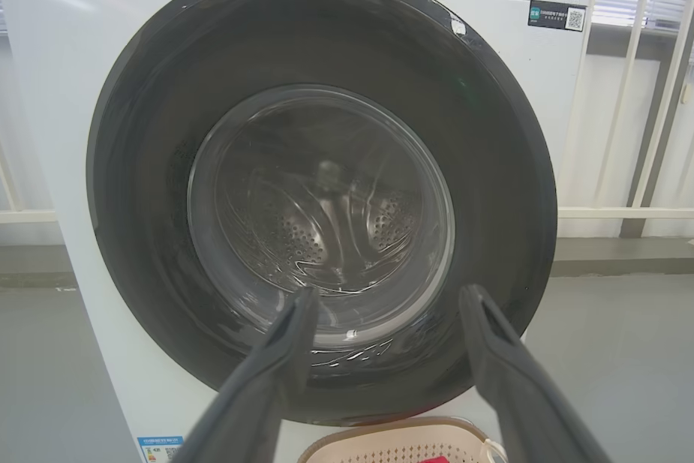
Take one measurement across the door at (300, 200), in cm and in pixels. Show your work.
Real size ≈ 44.6 cm
Endpoints: (88, 200), (556, 200)
Apparent size = 556 − 88 = 468 px
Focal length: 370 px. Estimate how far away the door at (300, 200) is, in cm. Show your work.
Depth = focal length × real size ÷ apparent size = 370 × 44.6 ÷ 468 = 35.3 cm
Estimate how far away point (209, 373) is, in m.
0.439
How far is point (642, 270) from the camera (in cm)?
134.8
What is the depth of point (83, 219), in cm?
39.0
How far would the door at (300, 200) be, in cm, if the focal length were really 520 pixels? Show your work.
Depth = focal length × real size ÷ apparent size = 520 × 44.6 ÷ 468 = 49.6 cm
